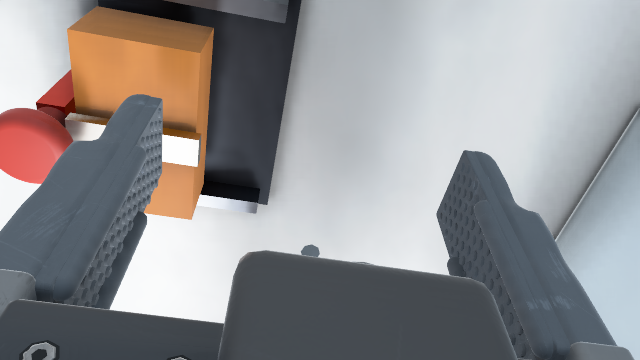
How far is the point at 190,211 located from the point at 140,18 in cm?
7.9

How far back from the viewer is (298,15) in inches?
7.76

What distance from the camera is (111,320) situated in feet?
0.227

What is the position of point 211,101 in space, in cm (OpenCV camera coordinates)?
(-4.9, -3.6, 21.9)

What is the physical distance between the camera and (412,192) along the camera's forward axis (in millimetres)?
257

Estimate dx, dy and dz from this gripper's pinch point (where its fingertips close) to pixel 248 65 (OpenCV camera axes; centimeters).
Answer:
(-2.8, -4.3, 5.1)

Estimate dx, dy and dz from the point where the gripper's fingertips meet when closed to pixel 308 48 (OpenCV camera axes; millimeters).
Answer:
(-2, -51, 53)

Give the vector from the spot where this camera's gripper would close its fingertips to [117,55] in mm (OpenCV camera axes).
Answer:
(-67, -37, 8)

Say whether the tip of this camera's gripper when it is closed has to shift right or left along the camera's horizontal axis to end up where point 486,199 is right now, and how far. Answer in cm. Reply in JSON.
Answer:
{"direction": "right", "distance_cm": 4.9}

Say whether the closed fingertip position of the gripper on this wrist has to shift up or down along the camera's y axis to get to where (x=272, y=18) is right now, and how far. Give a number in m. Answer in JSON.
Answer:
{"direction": "up", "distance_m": 0.056}

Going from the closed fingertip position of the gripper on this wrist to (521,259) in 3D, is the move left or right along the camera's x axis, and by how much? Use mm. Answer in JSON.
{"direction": "right", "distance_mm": 51}

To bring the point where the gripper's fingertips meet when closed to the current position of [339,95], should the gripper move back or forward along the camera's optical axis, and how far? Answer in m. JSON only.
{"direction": "forward", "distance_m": 0.066}

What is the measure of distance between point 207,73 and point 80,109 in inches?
1.90

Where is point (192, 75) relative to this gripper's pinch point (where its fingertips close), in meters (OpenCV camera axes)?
(-0.042, -0.031, 0.012)

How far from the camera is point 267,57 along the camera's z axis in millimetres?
207

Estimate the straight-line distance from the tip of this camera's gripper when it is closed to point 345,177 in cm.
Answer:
9.5

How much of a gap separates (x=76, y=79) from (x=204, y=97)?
45 mm

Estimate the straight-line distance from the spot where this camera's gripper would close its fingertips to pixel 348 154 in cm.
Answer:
8.7

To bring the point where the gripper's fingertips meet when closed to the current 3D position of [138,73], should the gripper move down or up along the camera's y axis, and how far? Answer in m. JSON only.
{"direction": "up", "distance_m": 0.031}

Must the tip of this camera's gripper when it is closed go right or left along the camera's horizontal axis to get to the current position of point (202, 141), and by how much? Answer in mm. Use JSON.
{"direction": "left", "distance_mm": 47}
